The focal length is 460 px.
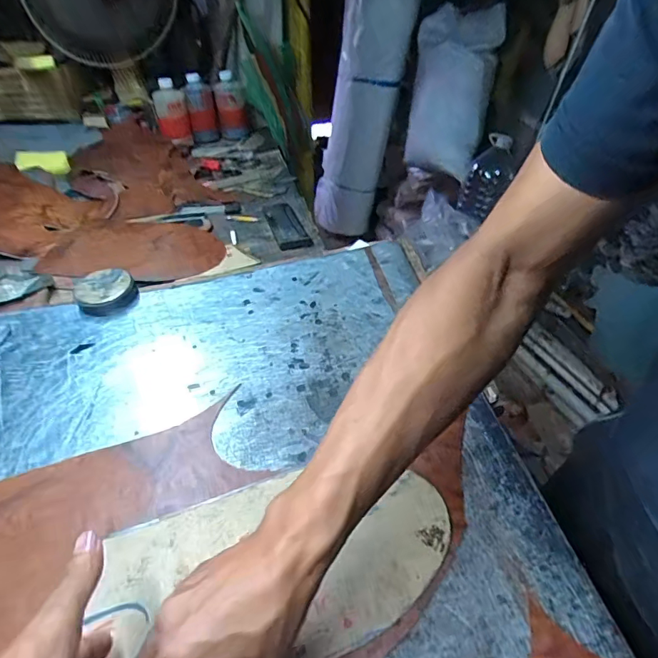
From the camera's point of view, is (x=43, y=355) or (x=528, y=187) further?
(x=43, y=355)

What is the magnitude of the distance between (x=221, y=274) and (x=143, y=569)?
0.414 m

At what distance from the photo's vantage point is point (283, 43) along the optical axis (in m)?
1.180

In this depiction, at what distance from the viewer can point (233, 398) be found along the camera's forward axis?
0.507 meters

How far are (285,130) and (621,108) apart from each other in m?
1.284

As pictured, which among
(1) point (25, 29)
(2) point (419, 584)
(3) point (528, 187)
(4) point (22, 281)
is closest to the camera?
(3) point (528, 187)

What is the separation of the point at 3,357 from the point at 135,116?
0.785 meters

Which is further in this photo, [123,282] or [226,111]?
[226,111]

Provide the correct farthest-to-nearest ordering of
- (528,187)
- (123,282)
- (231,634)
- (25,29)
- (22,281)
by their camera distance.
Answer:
(25,29), (22,281), (123,282), (528,187), (231,634)

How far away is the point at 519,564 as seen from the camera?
1.203ft

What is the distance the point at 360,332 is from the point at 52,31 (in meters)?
1.019

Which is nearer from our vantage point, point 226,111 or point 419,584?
point 419,584

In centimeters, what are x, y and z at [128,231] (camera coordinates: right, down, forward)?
(-34.3, -16.6, 79.1)

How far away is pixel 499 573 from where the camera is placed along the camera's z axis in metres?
0.363

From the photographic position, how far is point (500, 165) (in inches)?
69.50

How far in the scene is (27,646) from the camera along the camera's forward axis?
212 mm

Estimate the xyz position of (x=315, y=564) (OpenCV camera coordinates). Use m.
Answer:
(-0.008, 0.137, 0.271)

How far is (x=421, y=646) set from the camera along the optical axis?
33.0 centimetres

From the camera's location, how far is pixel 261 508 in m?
0.406

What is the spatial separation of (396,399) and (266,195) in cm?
76.4

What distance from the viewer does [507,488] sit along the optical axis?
1.353 ft

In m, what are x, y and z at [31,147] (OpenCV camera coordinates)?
(-0.679, -0.414, 1.056)

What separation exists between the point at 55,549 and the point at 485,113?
6.734 feet
